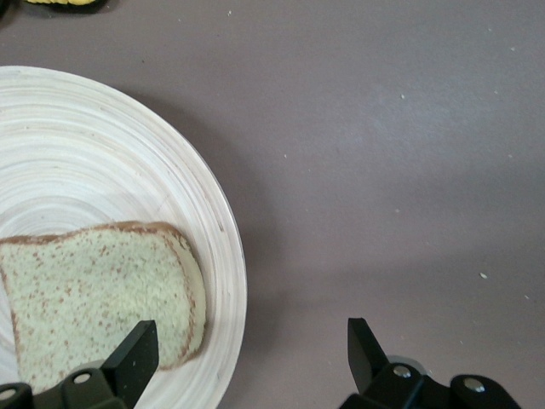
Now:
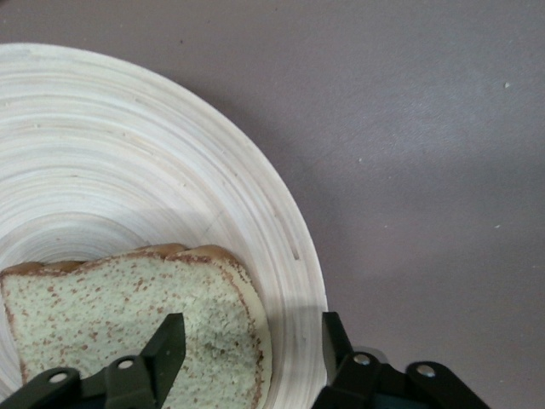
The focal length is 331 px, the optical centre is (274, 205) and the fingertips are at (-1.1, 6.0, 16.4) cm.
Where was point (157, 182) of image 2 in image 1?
[119, 172]
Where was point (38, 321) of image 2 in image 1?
[25, 280]
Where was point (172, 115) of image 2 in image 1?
[128, 120]
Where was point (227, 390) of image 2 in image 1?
[168, 332]
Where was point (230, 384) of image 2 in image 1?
[170, 327]
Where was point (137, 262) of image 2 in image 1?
[102, 233]
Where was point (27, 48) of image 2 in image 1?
[18, 69]
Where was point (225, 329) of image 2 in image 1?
[167, 284]
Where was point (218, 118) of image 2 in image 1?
[161, 122]
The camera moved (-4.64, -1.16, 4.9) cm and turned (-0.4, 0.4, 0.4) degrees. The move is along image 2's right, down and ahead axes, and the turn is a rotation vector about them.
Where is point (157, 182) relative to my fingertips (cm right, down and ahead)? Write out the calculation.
Match in image 1: (119, 172)
Lens distortion: small
Without the rotation = (119, 172) rotated by (0.4, -0.4, -0.4) degrees = (116, 171)
Disparity in x = 116 - 157 = -41 px
Pixels from centre = 116 - 274 = -158 px
Depth = (focal length * move right - pixels from centre * move ahead) / disparity = (331 * (-4.64) - (-158) * 4.9) / (-41) = (-1535.84 - (-774.2)) / (-41) = -761.64 / (-41) = 18.6 cm
Right of the camera = (x - centre x) * depth / focal length = (157 - 274) * 18.6 / 331 = -6.6 cm
Down from the camera = (y - centre y) * depth / focal length = (182 - 205) * 18.6 / 331 = -1.3 cm
Offset = (right, down, depth) - fingertips = (-6.6, -1.3, 18.6) - (-1.1, 6.0, 16.4) = (-5.5, -7.3, 2.2) cm
Between the fingers? no
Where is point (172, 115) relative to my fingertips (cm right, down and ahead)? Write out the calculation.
Match in image 1: (128, 120)
Lens distortion: small
Without the rotation = (128, 120) rotated by (0.4, -0.4, -0.4) degrees = (124, 118)
Disparity in x = 124 - 172 = -48 px
Pixels from centre = 124 - 274 = -150 px
Depth = (focal length * move right - pixels from centre * move ahead) / disparity = (331 * (-4.64) - (-150) * 4.9) / (-48) = (-1535.84 - (-735)) / (-48) = -800.84 / (-48) = 16.7 cm
Right of the camera = (x - centre x) * depth / focal length = (172 - 274) * 16.7 / 331 = -5.1 cm
Down from the camera = (y - centre y) * depth / focal length = (115 - 205) * 16.7 / 331 = -4.5 cm
Offset = (right, down, depth) - fingertips = (-5.1, -4.5, 16.7) - (-1.1, 6.0, 16.4) = (-4.0, -10.5, 0.3) cm
Between the fingers? no
